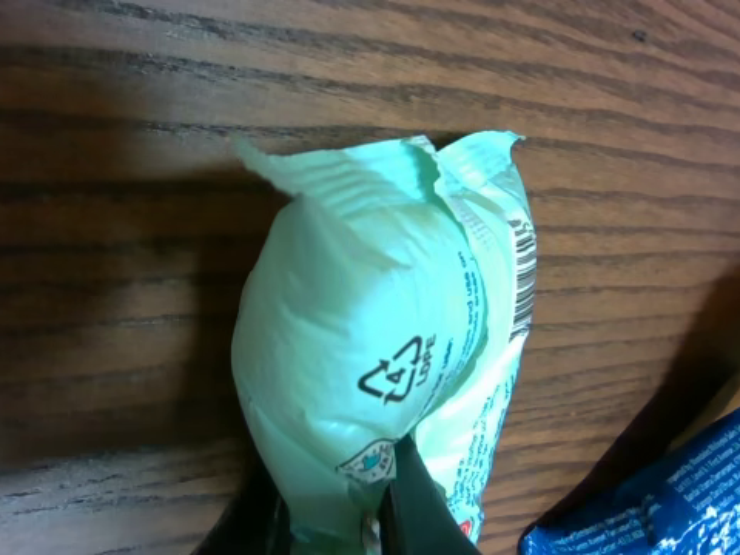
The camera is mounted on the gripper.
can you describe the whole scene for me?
a crinkled pale green plastic packet with a recycling symbol and a barcode sits in the middle, over a dark brown wood-grain surface. the dark tips of a gripper reach in from the bottom edge and meet at the packet. part of a shiny blue package with white printing pokes in at the lower right.

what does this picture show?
a pale green plastic packet at the tips of a dark gripper, on a brown wood-grain surface with part of a shiny blue package at the lower right.

Please determine how far apart the point seen at (686, 487) and the pale green packet seen at (378, 347) are. Give it in centimetres.
It comes to 14.2 cm.

